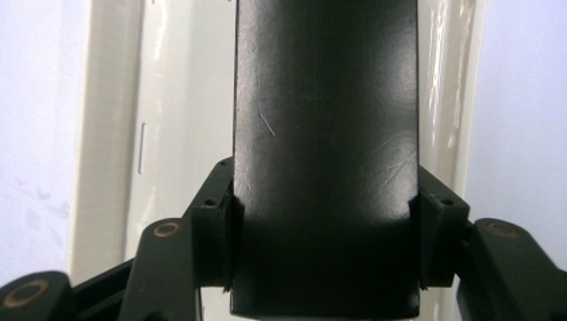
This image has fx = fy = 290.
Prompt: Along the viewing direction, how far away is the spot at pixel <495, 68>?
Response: About 15.8 cm.

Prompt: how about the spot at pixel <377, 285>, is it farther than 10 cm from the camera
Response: No.

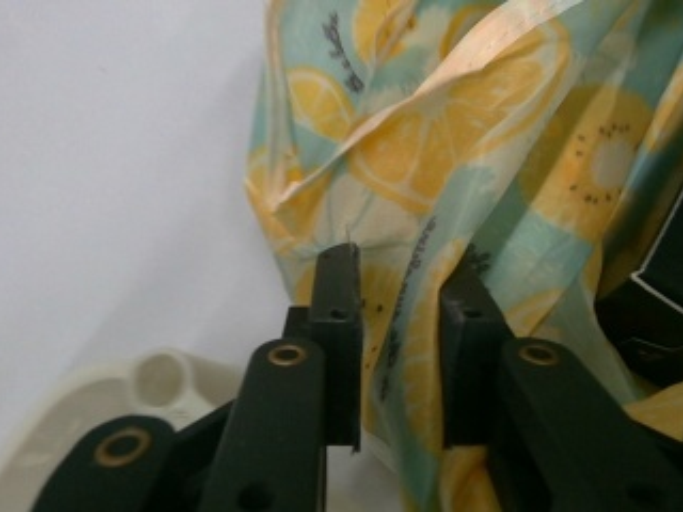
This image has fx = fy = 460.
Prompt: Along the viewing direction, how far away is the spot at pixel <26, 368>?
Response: About 15.7 cm.

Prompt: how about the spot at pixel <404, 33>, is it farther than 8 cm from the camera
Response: Yes.

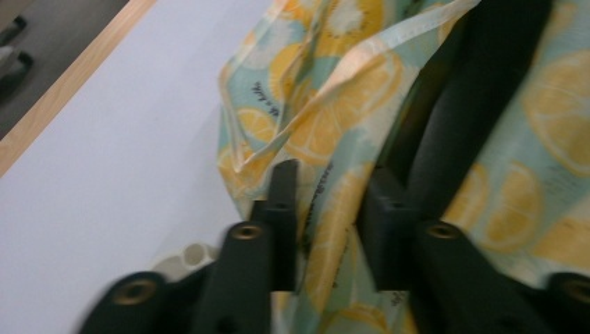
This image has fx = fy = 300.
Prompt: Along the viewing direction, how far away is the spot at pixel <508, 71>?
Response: About 15.3 cm.

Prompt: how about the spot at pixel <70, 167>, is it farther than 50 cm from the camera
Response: No.

